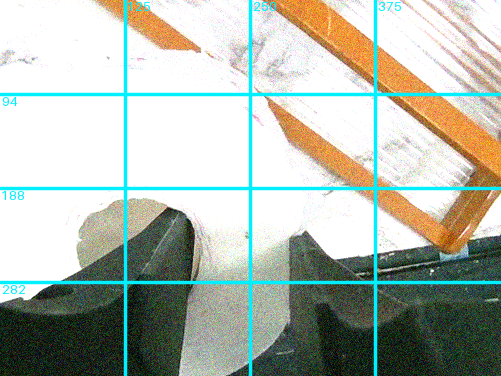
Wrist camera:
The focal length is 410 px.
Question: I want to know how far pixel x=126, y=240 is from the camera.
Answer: About 0.137 m.

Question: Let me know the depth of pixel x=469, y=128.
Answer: About 0.260 m.

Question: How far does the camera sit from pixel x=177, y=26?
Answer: About 0.384 m.

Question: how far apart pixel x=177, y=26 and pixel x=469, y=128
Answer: About 0.270 m.

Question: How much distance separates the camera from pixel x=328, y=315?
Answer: About 0.067 m.

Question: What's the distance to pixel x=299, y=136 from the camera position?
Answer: About 0.386 m.

